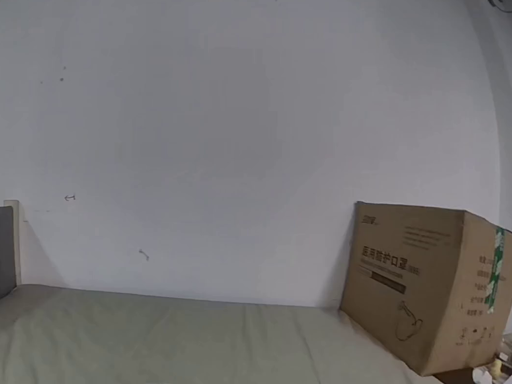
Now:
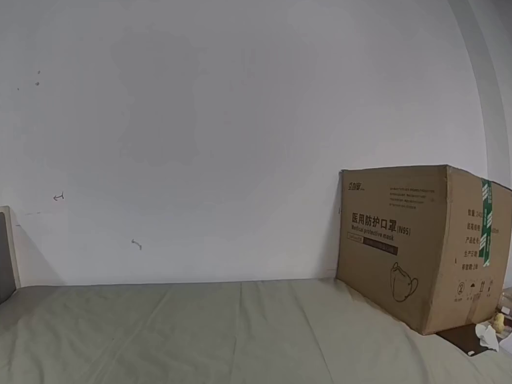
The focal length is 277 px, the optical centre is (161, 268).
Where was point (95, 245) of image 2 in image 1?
[102, 251]
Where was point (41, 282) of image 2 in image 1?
[43, 281]
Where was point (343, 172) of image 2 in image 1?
[358, 204]
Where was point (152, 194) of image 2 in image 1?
[165, 205]
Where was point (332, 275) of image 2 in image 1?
[336, 305]
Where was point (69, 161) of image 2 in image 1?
[85, 162]
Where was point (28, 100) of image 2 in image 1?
[50, 95]
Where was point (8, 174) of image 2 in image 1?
[21, 168]
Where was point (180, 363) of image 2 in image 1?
out of view
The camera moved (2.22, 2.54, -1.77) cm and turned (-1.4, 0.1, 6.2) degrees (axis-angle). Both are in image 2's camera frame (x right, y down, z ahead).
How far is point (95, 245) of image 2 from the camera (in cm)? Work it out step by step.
Same point in image 1: (102, 251)
Lens distortion: small
With the camera's turn undone = (102, 251) rotated by (1.4, -0.1, -6.2) degrees = (100, 251)
Parallax in y = 251 − 245 = 6 px, too small to triangulate
Depth by eye ≈ 117.8 cm
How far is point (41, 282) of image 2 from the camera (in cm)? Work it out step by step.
Same point in image 1: (43, 281)
Lens distortion: too large to triangulate
Depth by eye ≈ 123.4 cm
